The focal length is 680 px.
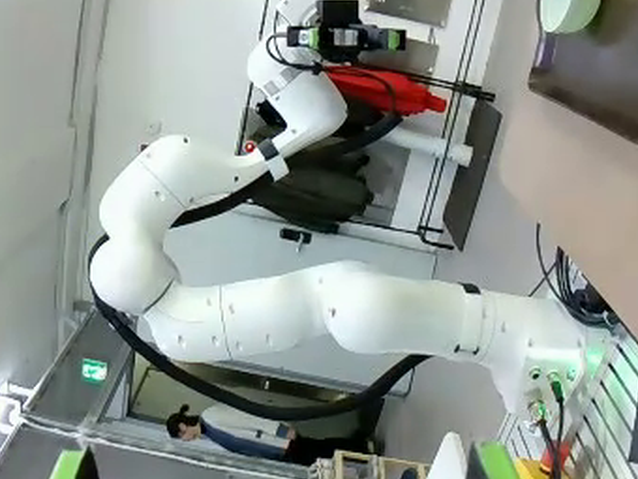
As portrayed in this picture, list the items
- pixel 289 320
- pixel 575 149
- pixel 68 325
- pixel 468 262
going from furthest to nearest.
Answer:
pixel 68 325, pixel 468 262, pixel 289 320, pixel 575 149

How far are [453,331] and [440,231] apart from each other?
144.14 inches

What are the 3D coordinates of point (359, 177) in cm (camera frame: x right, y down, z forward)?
(26.1, -39.6, 435.0)

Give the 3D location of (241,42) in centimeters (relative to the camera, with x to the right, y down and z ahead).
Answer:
(-49.8, -129.7, 433.2)

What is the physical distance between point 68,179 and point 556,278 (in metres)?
4.024

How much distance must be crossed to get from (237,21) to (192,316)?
3.662 meters

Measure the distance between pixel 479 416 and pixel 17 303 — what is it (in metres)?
2.699

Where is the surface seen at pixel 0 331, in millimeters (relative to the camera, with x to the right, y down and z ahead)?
(-1798, 515, 3547)

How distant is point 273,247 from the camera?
4608mm

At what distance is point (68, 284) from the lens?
4.703 metres

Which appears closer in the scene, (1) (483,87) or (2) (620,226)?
(2) (620,226)

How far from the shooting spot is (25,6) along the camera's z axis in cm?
307.8

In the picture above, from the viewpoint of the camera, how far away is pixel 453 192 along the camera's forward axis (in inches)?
175.94

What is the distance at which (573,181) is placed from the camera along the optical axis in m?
0.789

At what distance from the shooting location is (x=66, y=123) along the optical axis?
162.64 inches

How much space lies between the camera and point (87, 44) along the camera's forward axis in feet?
13.514

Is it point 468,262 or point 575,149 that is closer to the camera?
point 575,149

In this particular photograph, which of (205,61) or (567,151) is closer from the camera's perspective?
(567,151)

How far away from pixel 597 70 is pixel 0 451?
3.794m

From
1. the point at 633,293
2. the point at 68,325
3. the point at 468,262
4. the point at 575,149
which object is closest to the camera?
the point at 633,293

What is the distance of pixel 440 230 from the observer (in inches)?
179.61

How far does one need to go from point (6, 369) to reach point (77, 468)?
410.4 cm

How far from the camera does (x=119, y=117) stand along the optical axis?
4488 millimetres
